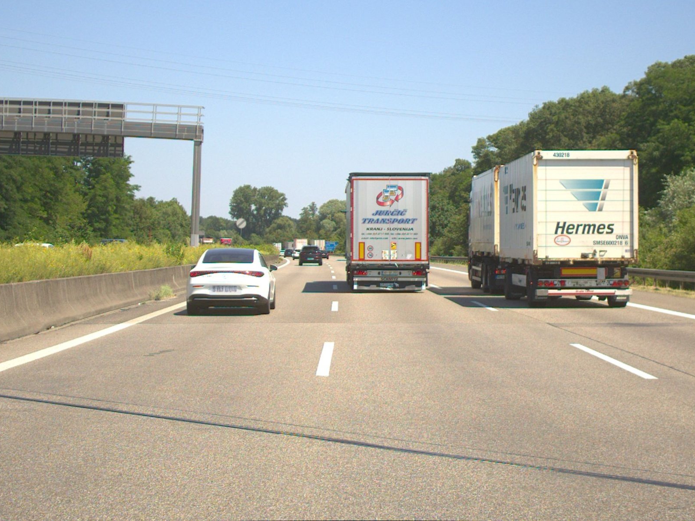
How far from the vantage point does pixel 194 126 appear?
74828mm

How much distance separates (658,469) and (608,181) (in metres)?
25.4

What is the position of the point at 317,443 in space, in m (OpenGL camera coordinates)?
(-0.23, -1.37, -11.19)

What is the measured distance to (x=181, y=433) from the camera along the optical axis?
11797mm

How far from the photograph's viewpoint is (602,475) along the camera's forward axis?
9768mm

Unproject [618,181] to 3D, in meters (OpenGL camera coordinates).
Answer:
(6.35, 1.85, -34.88)

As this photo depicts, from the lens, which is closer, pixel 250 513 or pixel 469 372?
pixel 250 513

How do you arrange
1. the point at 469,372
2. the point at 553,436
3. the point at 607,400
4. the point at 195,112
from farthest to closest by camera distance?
the point at 195,112 → the point at 469,372 → the point at 607,400 → the point at 553,436

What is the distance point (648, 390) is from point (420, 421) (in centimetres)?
381

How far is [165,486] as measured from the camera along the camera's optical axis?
9.20m

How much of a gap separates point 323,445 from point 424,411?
8.18 feet

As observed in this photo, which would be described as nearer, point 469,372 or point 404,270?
point 469,372

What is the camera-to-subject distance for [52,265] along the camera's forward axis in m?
29.0

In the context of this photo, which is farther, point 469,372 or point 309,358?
point 309,358

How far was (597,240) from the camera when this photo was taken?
115ft

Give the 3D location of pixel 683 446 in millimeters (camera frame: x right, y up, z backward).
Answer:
(2541, -1393, -11247)

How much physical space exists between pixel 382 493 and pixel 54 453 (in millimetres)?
2813

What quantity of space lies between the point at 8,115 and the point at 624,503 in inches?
2740

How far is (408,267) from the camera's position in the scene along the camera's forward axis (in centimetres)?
4719

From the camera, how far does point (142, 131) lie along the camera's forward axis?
7497 cm

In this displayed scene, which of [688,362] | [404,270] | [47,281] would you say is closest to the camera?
[688,362]

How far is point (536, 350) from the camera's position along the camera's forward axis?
21006 mm

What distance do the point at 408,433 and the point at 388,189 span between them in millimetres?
35186
